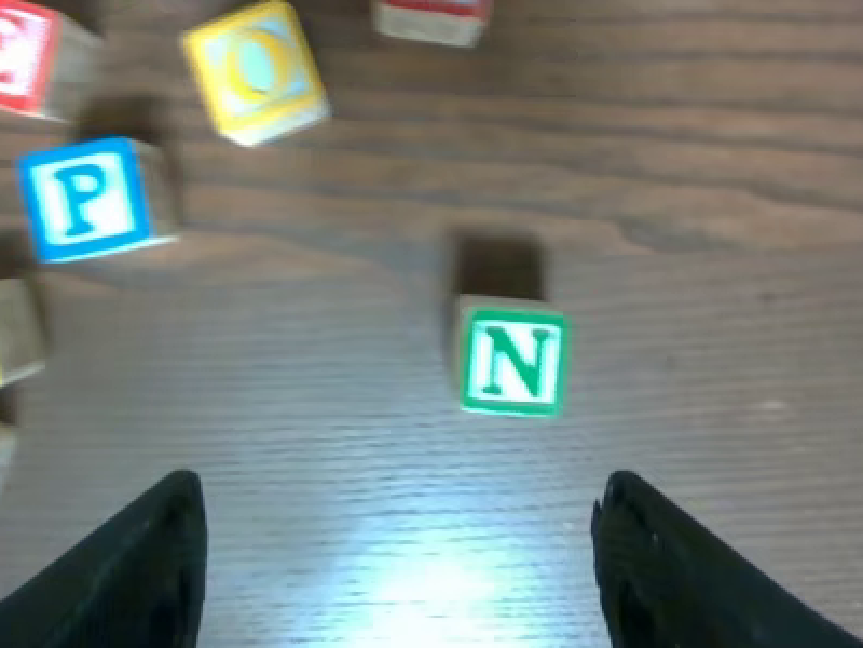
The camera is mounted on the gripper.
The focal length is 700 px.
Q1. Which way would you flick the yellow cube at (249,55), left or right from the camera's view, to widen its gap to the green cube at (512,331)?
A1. left

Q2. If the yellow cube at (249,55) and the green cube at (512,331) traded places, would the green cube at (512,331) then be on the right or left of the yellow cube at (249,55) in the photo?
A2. left

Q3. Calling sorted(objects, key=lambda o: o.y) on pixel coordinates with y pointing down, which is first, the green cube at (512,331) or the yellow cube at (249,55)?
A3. the yellow cube

